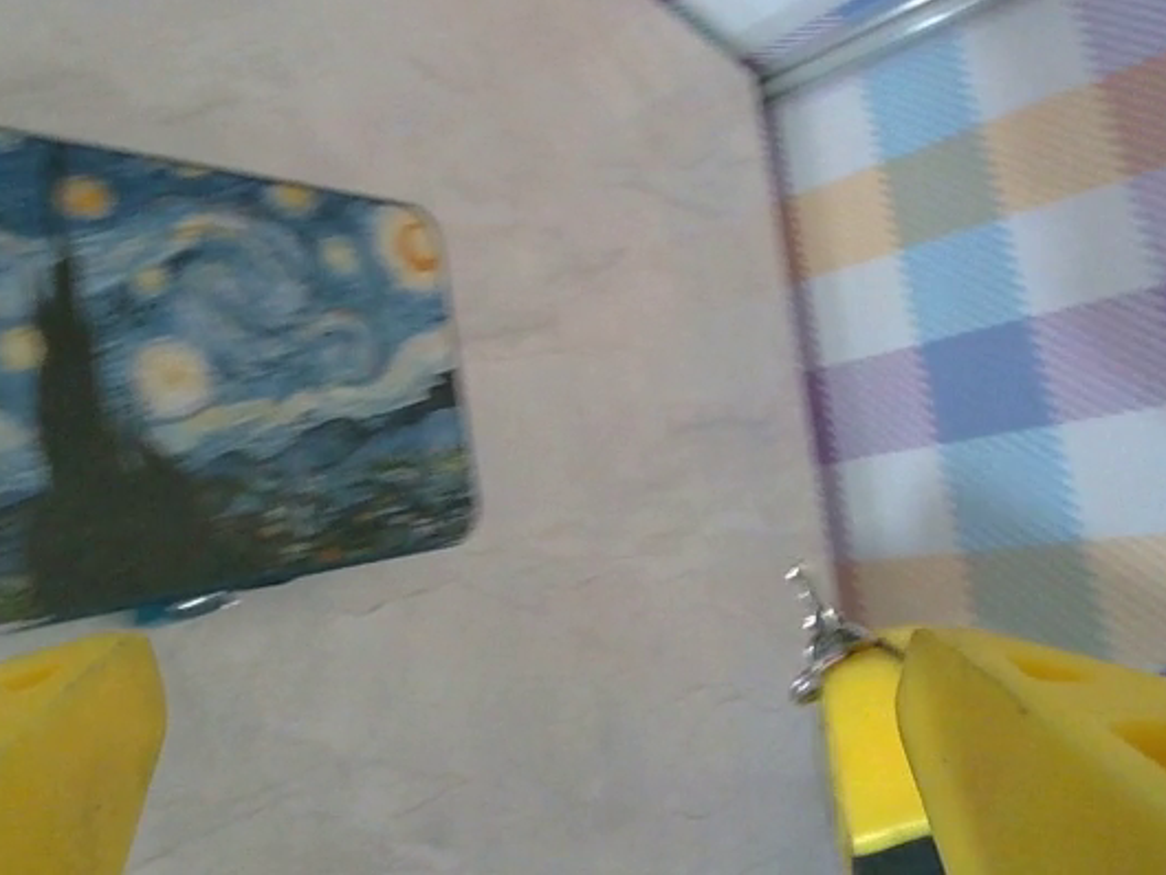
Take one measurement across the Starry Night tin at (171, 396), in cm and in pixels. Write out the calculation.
Real span ~ 12.7 cm
Opposite edges: (164, 161), (177, 598)
Span in pixels = sqrt((177 - 164)**2 + (598 - 161)**2) = 437 px
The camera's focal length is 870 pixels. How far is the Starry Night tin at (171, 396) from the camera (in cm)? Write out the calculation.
Distance from the camera = focal length * real span / span in pixels = 870 * 12.7 / 437 = 25.3 cm
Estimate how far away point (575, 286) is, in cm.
52.5
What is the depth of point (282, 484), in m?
0.262
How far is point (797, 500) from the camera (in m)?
0.667
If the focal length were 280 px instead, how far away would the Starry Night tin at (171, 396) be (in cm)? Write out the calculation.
Distance from the camera = focal length * real span / span in pixels = 280 * 12.7 / 437 = 8.1 cm
